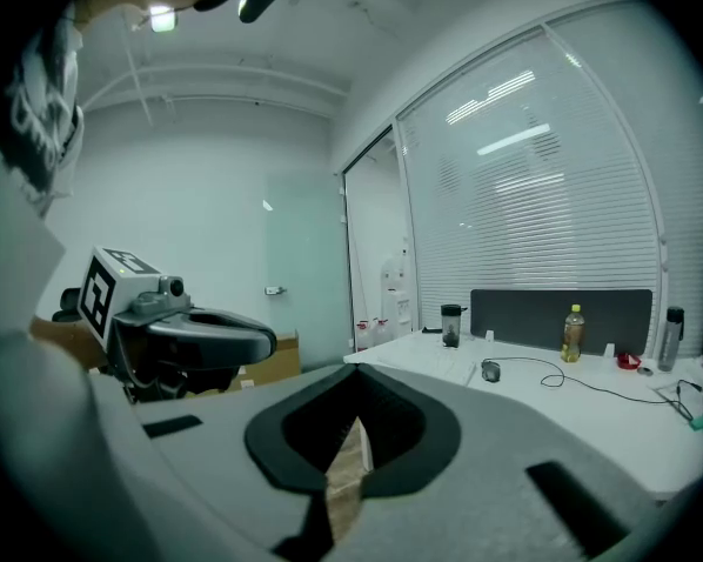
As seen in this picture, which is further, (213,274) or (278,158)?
(278,158)

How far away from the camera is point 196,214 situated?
1.420 m

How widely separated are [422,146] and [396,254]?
5.672 ft

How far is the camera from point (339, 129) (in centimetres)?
187.5

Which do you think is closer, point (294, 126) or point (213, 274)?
point (213, 274)

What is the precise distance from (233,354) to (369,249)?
2.396 metres

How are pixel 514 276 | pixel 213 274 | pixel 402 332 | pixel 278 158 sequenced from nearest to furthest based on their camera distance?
pixel 514 276 → pixel 213 274 → pixel 278 158 → pixel 402 332

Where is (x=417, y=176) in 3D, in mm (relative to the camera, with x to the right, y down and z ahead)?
(447, -706, 1045)

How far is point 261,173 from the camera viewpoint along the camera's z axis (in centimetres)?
167.2

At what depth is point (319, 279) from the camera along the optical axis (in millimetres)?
1891

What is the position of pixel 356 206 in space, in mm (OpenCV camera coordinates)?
(71, -1052, 2365)

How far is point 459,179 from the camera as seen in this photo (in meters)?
0.810

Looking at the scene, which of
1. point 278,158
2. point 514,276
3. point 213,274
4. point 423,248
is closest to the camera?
point 514,276

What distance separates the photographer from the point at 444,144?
0.831 metres

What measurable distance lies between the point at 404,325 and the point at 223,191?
8.945ft

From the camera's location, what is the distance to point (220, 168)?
1485mm

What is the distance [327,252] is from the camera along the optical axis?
1.917 meters

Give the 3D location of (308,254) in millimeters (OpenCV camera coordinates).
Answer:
(-461, -283, 1853)

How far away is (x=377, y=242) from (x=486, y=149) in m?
1.874

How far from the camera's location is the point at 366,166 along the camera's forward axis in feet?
8.061

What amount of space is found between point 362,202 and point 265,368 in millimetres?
2324

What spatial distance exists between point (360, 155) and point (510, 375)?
208.4 cm

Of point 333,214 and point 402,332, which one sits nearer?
point 333,214
